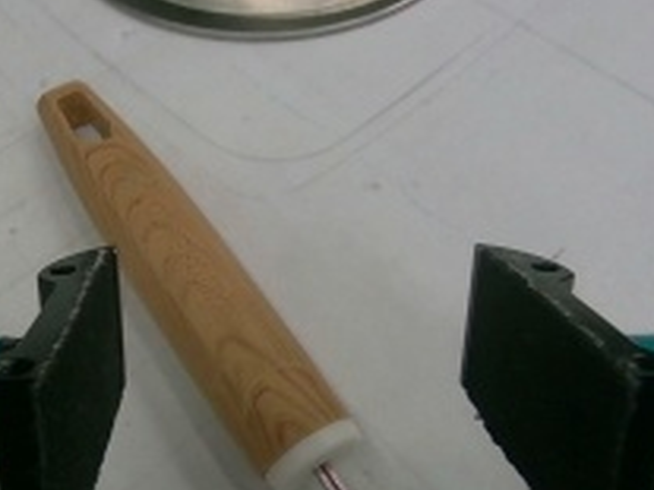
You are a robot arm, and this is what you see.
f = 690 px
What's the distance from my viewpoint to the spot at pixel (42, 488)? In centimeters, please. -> Looks like 6.4 centimeters.
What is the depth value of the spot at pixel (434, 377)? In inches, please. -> It's about 6.1 inches away.
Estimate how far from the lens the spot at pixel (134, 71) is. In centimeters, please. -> Roughly 20.0 centimeters from the viewpoint.
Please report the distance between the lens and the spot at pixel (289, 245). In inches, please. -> Roughly 6.7 inches.
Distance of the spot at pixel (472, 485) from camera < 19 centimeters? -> Yep
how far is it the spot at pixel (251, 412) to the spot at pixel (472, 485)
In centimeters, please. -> That's roughly 4.8 centimeters.
